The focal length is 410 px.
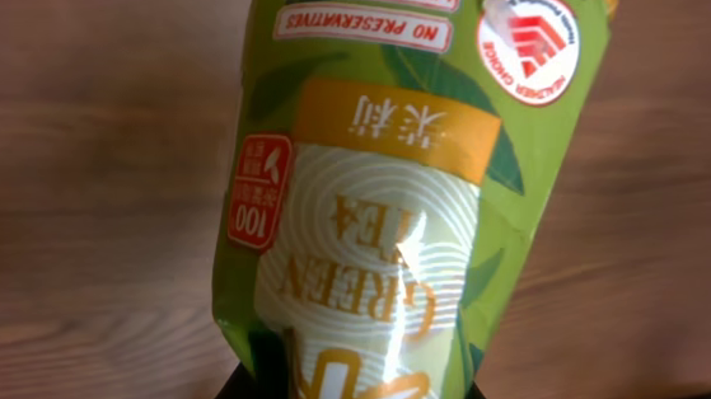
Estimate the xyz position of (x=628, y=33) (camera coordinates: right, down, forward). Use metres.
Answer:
(0.235, -0.143, 0.360)

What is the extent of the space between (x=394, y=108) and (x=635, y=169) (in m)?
0.435

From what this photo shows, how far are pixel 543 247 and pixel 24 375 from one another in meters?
0.456

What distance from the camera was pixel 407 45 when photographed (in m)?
0.062

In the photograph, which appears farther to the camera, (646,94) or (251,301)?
(646,94)

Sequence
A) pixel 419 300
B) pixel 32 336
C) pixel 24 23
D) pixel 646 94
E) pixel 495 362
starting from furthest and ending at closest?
pixel 495 362
pixel 646 94
pixel 32 336
pixel 24 23
pixel 419 300

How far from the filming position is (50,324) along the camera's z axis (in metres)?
0.301

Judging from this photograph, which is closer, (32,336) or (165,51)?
(165,51)

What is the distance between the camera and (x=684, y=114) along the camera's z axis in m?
0.403

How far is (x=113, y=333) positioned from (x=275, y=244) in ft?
1.060

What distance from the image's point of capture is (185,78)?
277 mm

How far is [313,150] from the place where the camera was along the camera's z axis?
6.2 cm

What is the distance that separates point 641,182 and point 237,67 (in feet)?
1.291

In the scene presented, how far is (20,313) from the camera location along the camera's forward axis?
29.3cm

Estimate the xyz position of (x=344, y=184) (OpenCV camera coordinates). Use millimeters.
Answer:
(-2, -2, 61)

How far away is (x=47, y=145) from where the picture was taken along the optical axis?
266 millimetres

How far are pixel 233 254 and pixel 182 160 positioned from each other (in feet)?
0.818

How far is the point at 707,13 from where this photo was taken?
375 mm

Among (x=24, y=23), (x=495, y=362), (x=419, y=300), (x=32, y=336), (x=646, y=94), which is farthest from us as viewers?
(x=495, y=362)

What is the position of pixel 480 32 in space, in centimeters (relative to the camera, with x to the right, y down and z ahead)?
(1.9, -2.5, 6.3)

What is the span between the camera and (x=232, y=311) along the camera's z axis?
0.068 m

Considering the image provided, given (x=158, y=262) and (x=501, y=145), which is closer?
(x=501, y=145)
